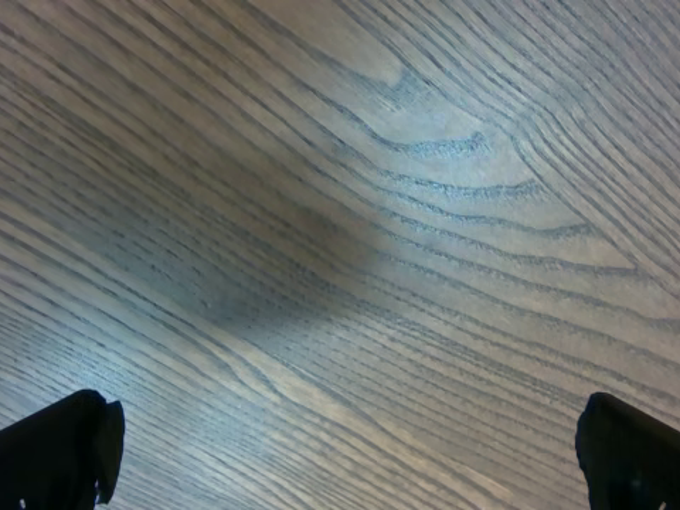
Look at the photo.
Point column 279, row 380 appears at a camera distance of 197 mm.
Of point column 493, row 472 and point column 27, row 454, nearest the camera position is point column 27, row 454.
Measured from the camera, point column 9, row 289 is 173 mm away.
